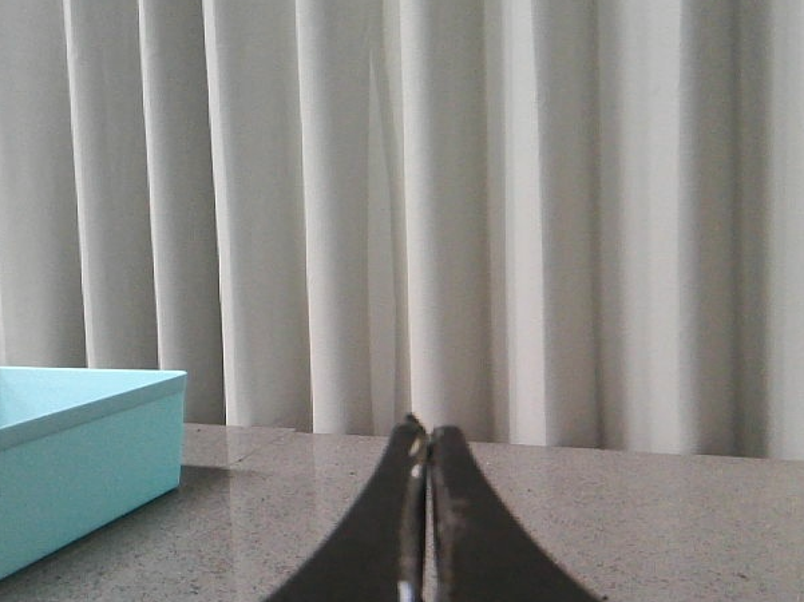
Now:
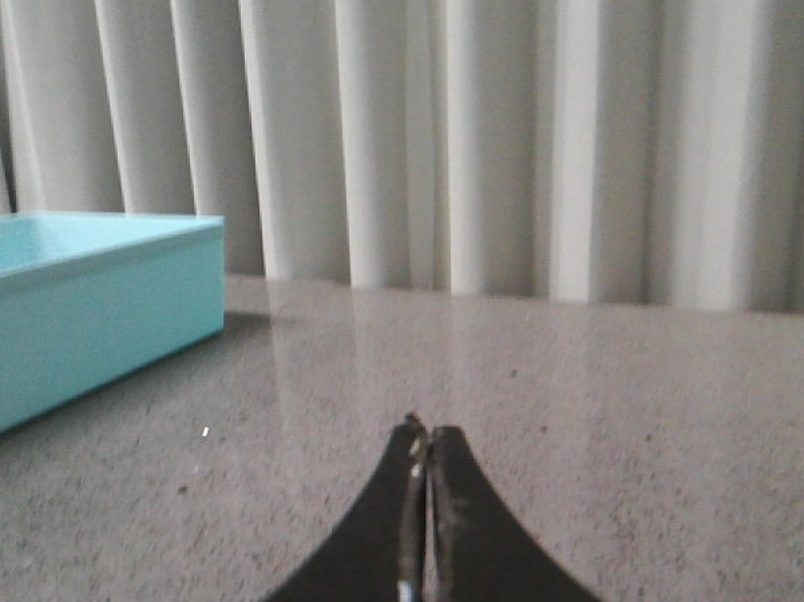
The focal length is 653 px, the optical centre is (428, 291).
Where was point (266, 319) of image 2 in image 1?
[225, 472]
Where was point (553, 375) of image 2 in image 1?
hidden
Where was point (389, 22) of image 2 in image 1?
[352, 187]
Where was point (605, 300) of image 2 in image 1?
[563, 445]
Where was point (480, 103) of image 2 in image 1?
[437, 259]
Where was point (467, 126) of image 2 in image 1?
[425, 279]
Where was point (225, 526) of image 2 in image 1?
out of view
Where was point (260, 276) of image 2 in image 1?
[220, 425]
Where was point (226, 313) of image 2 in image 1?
[183, 468]
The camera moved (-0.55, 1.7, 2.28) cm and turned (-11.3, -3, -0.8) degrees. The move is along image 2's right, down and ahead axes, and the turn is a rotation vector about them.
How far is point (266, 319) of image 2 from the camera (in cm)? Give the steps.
In image 1: (225, 472)
Lens distortion: small
Corrected for the turn = (225, 472) rotated by (11.3, 3, 0.8) degrees = (267, 335)
Disparity in y = 335 − 319 = 16 px
Pixels from centre = 335 − 291 = 44 px
Depth = (focal length × move down − pixels from centre × move ahead) ÷ disparity = (653 × 1.7 − 44 × 2.28) ÷ 16 = (1110.1 − 100.32) ÷ 16 = 1009.78 ÷ 16 = 63.1 cm
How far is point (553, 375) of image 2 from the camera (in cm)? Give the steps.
In image 1: hidden, so can't triangulate
Estimated depth ≈ 48.5 cm
